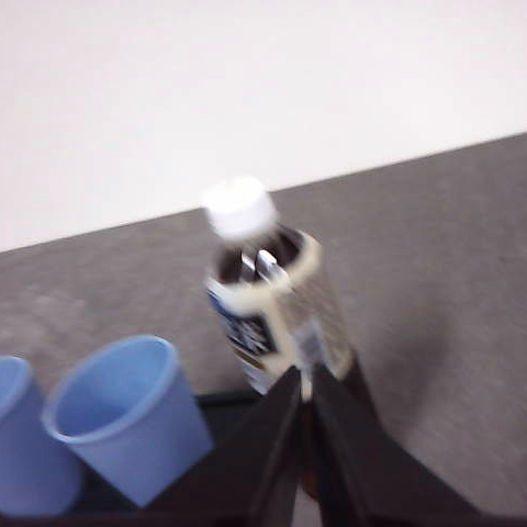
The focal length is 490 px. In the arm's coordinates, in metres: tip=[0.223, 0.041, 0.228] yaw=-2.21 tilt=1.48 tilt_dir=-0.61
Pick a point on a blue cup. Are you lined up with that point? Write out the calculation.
Blue cup: at (99, 403)
Going straight down, the gripper lands: below the picture
Gap right in the picture: about -0.183 m
Gap up in the picture: about 0.161 m
Picture right, in the arm's axes = (cos(yaw), sin(yaw)) = (cos(-2.21), sin(-2.21)) = (-0.597, -0.803)
Picture up, in the arm's axes = (-sin(yaw), cos(yaw)) = (0.803, -0.597)
Move = gap right * picture right + gap up * picture up = -0.183 * (-0.597, -0.803) + 0.161 * (0.803, -0.597) = (0.239, 0.051) m
New position = tip + move = (0.223, 0.041) + (0.239, 0.051) = (0.462, 0.092) m
Distance to move = sqrt(0.239^2 + 0.051^2) = 0.244 m
Lined up (within 0.02 m)? 0.244 >= 0.02, so no
